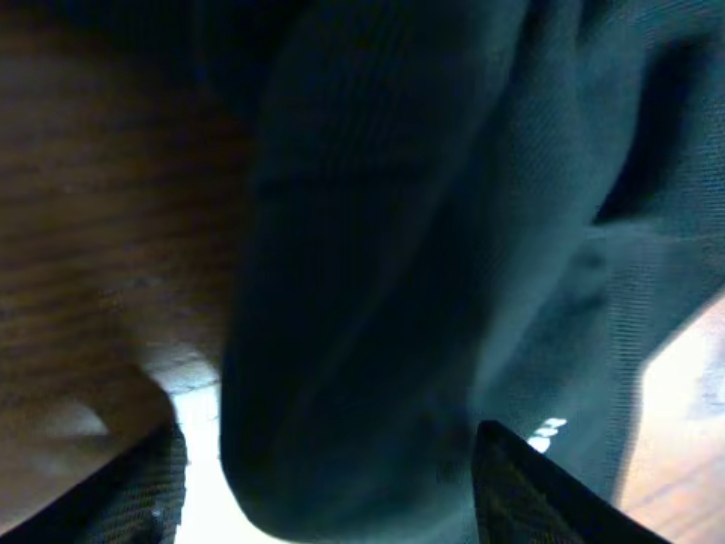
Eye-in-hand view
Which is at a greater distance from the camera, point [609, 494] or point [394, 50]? point [609, 494]
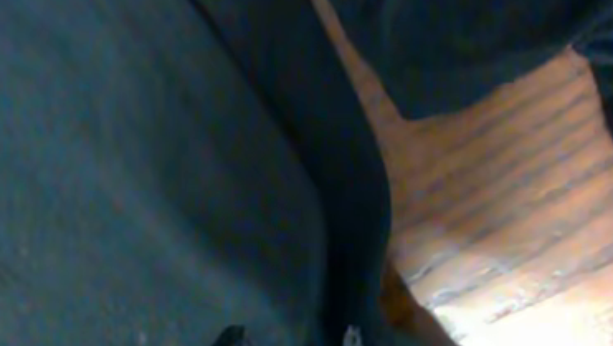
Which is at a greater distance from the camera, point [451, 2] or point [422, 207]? point [422, 207]
